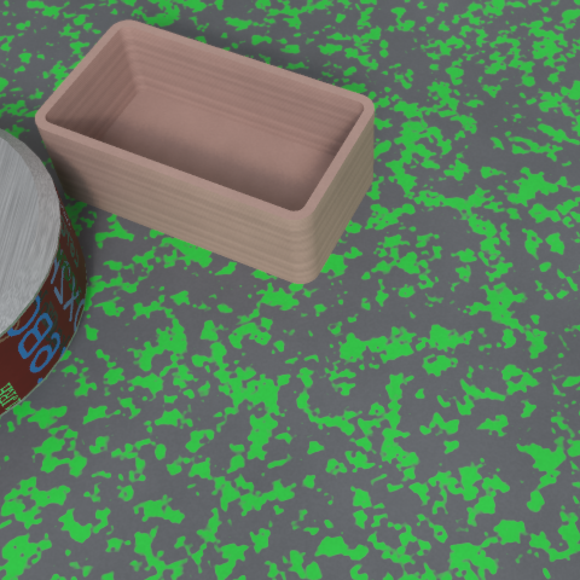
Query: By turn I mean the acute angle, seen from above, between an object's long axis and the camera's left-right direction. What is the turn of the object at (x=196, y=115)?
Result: 27 deg
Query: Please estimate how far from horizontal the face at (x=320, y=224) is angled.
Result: 90 deg
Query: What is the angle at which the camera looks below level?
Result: 56 deg
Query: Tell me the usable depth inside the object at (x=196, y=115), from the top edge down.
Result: 2.6 centimetres
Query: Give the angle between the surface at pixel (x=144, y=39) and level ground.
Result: 90 deg
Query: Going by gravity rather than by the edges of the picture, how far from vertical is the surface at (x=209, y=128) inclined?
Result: 90 deg
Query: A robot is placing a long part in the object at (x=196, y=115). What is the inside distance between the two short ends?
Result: 7.7 centimetres
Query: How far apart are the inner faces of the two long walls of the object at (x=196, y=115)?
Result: 4.1 centimetres
